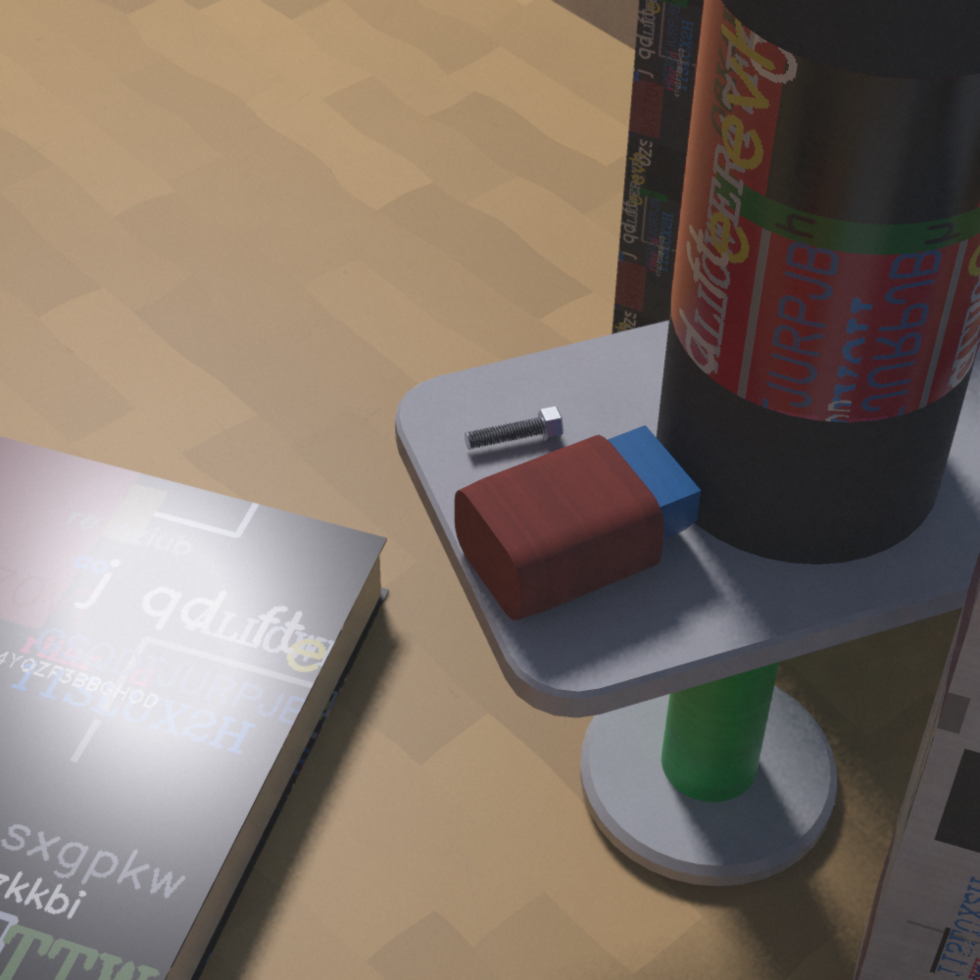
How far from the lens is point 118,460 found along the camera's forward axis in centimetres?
56.2

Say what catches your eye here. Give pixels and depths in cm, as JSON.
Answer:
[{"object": "bolt", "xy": [518, 430], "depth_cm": 39.7}]

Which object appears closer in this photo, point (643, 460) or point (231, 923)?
point (643, 460)

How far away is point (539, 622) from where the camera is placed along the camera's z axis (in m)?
0.37

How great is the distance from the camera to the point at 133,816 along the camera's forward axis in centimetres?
44.9

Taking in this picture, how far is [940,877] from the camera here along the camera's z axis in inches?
14.73

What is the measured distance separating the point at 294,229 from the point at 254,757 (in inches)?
9.18

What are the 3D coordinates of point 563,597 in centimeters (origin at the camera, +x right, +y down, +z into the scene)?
(1.4, 2.1, 36.4)

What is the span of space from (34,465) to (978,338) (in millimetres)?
281

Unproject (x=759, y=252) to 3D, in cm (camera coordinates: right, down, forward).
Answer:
(4.7, -4.1, 32.9)

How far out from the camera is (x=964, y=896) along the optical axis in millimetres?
376

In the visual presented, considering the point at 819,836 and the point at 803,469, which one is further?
the point at 819,836

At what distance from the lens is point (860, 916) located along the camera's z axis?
0.46m

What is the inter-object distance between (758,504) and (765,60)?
0.10 metres

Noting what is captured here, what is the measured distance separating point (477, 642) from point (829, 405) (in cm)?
19.1

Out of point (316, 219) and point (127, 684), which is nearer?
point (127, 684)

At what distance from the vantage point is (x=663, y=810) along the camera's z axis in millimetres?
470

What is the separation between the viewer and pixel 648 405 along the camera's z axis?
1.344 feet
